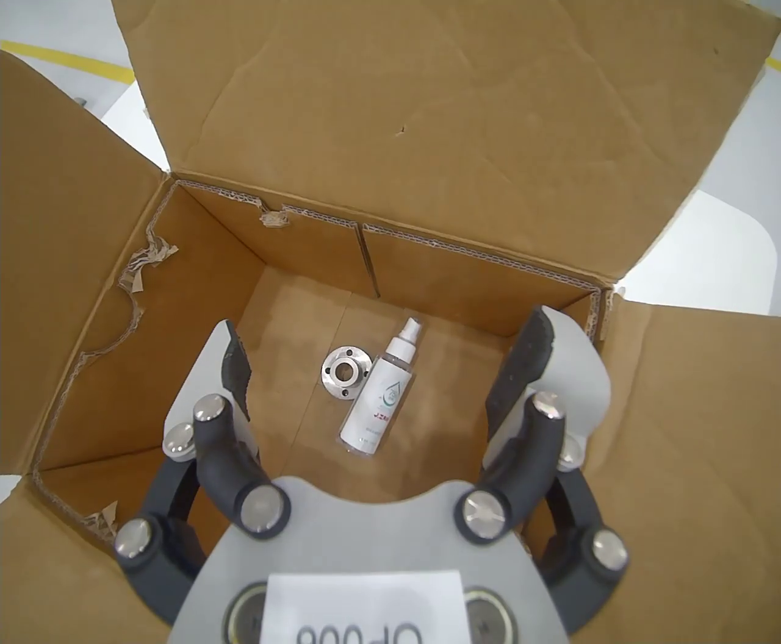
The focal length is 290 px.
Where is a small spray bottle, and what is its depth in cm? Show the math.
Pixel: (364, 425)
Edges: (352, 450), (418, 322)
Apparent size = √((418 - 352)² + (450 - 322)²) = 144 px
Actual size ≈ 13.0 cm
Depth = focal length × actual size / apparent size = 290 × 13.0 / 144 = 26.2 cm
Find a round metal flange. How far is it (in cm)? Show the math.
Pixel: (345, 368)
Edges: (332, 395), (355, 347)
Apparent size = √((355 - 332)² + (395 - 347)²) = 53 px
Actual size ≈ 5.4 cm
Depth = focal length × actual size / apparent size = 290 × 5.4 / 53 = 29.5 cm
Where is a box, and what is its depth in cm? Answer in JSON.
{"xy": [465, 166], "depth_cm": 14.3}
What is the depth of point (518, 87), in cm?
11.2
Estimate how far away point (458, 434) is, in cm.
28.9
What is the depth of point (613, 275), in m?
0.16
